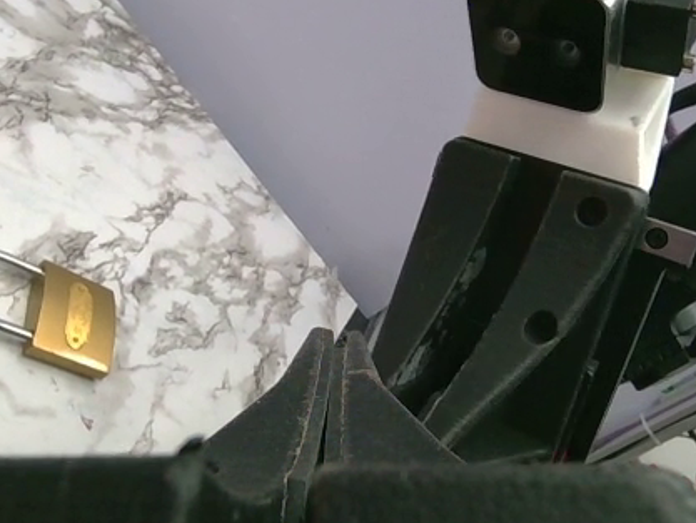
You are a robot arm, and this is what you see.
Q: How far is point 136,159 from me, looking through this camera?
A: 0.577 meters.
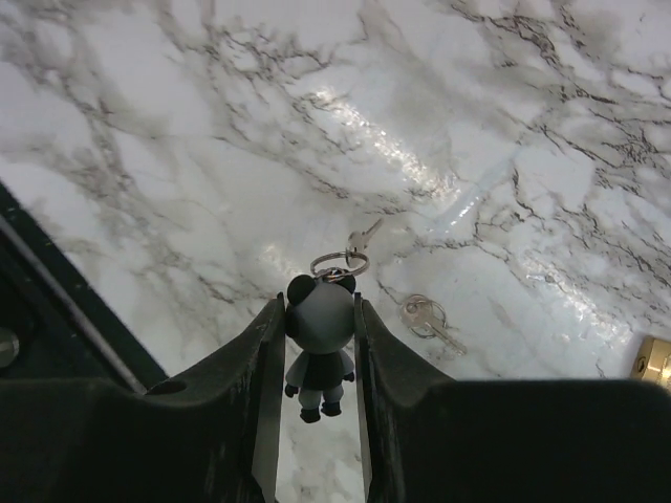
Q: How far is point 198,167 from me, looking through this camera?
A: 0.274 meters.
